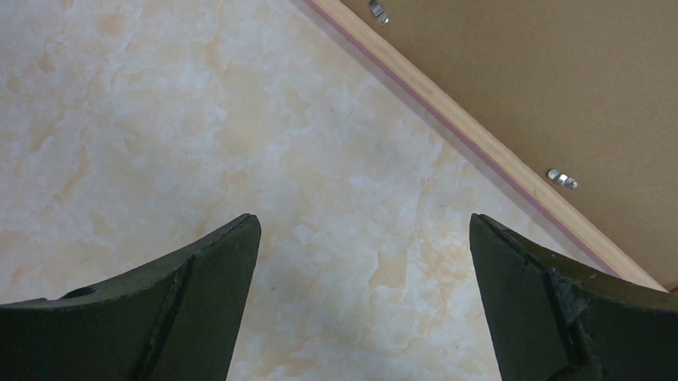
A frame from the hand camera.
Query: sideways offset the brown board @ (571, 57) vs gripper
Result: right: 168 mm
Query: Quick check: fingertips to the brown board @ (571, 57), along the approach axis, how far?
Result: 182 mm
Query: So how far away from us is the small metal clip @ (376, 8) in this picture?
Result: 313 mm
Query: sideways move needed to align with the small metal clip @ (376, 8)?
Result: right: 11 mm
